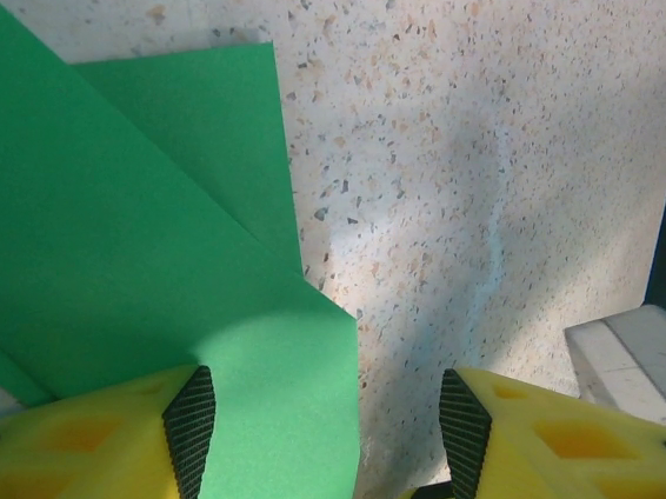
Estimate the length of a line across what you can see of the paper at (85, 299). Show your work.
Real size: about 3.9 cm
Endpoints: (23, 369), (192, 180)
Size in the image = sqrt((192 - 23)^2 + (369 - 180)^2) = 254 px
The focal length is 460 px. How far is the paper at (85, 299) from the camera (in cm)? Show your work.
Depth = focal length * real size / size in the image = 460 * 3.9 / 254 = 7.1 cm
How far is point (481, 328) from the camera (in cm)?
19.6
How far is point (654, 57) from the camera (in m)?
0.310
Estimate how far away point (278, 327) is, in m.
0.102
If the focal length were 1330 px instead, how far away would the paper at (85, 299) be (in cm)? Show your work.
Depth = focal length * real size / size in the image = 1330 * 3.9 / 254 = 20.4 cm
